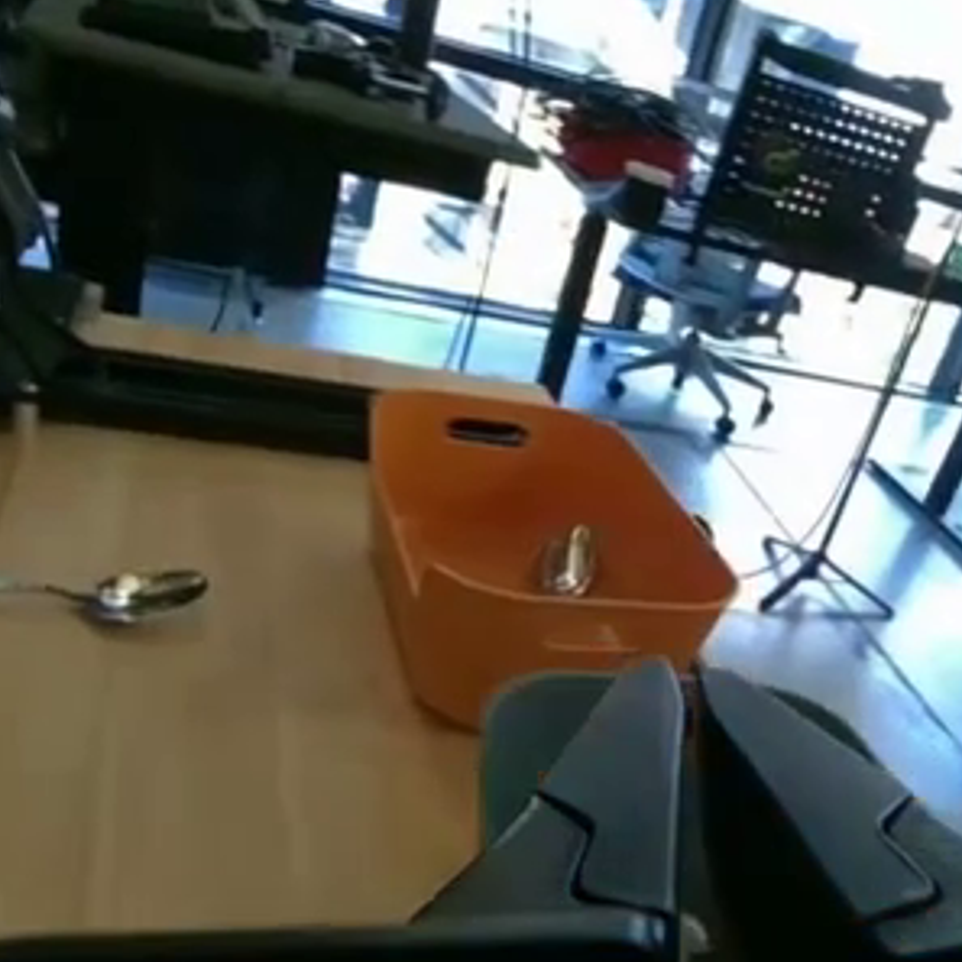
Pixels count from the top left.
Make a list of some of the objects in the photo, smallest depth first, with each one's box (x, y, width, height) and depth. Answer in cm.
1. orange plastic basket: [369, 392, 366, 337], 59.2 cm
2. office chair: [606, 236, 191, 201], 333.5 cm
3. office chair: [593, 233, 210, 123], 346.0 cm

